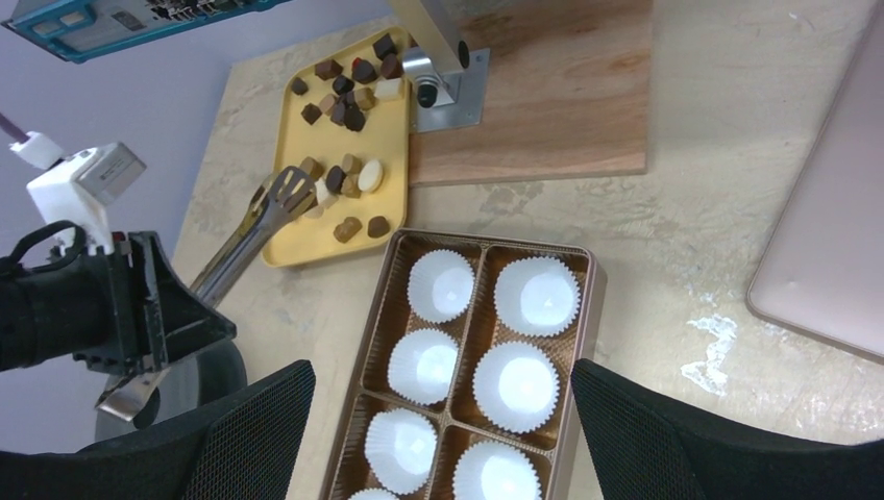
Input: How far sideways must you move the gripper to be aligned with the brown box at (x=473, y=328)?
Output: right: 1.0 in
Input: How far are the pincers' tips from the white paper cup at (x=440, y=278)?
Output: 11.9 in
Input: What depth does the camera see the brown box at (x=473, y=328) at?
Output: 15.7 in
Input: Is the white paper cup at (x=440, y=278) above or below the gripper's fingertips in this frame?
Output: above
